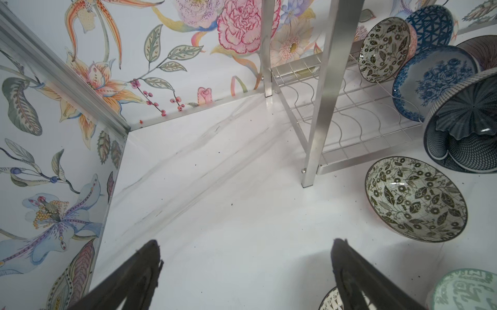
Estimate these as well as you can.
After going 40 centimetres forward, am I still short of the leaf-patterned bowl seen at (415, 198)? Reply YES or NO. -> NO
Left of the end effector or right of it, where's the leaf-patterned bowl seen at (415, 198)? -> right
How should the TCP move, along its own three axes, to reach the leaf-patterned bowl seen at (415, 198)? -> right by 27.6 centimetres, down by 10.3 centimetres, forward by 15.4 centimetres
